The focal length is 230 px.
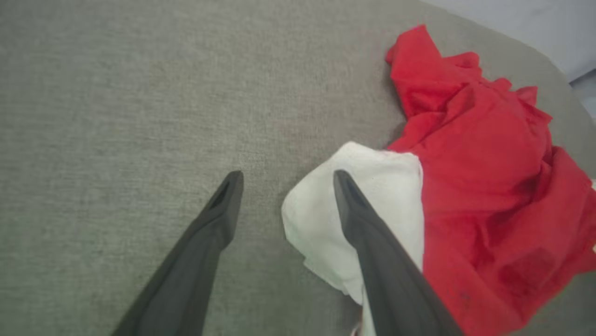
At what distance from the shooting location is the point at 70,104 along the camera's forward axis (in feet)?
0.466

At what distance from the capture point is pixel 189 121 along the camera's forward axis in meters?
0.159

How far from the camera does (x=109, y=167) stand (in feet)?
0.448

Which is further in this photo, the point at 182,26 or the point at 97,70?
the point at 182,26

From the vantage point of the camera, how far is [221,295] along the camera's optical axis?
0.136 meters

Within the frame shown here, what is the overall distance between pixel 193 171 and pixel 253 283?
0.269 feet

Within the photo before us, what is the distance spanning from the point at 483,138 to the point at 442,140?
3.1cm

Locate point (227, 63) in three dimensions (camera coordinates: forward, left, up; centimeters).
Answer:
(18.6, 5.6, 8.1)

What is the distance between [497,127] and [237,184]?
0.671 ft

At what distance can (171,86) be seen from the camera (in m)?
0.165

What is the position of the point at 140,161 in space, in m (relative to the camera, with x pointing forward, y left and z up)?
(0.143, 0.099, 0.000)

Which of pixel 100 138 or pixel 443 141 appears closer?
pixel 100 138

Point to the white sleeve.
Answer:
(386, 186)

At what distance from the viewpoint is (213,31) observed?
19.6 centimetres

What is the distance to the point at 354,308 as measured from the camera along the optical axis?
0.157m

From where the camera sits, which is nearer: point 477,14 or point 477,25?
point 477,25

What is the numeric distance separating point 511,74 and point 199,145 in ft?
1.531

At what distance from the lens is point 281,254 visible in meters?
0.152
